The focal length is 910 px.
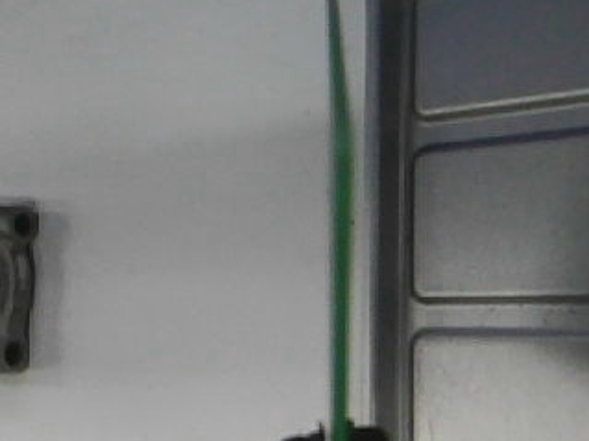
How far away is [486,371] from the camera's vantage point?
20.5 cm

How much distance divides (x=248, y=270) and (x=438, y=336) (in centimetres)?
6.2

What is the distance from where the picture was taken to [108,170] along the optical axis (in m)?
0.287

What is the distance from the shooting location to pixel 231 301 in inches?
9.95

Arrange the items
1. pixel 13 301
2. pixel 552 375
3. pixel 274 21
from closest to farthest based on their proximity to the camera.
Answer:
pixel 552 375 < pixel 274 21 < pixel 13 301

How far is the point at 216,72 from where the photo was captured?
0.267m

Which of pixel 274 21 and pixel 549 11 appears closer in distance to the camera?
pixel 549 11

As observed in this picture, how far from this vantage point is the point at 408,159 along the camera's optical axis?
0.734ft

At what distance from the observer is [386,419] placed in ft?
0.699

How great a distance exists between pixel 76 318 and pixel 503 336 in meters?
0.142

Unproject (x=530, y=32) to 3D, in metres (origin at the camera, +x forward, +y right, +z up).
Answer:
(0.211, 0.055, 0.043)

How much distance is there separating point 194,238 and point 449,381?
90mm

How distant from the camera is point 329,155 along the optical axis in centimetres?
24.1

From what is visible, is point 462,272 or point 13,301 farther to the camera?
point 13,301

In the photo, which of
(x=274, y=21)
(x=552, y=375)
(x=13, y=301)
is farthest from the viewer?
(x=13, y=301)

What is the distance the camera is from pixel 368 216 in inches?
8.74

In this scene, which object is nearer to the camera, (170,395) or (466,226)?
(466,226)

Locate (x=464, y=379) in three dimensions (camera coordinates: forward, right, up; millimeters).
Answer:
(207, 39, -37)

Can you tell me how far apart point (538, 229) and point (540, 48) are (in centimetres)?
4.2

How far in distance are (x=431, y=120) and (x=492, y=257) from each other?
3.8cm

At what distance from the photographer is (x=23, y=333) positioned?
29.5 cm

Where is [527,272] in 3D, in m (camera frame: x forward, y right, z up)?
(0.203, 0.052, -0.012)

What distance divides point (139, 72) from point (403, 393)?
5.26 inches
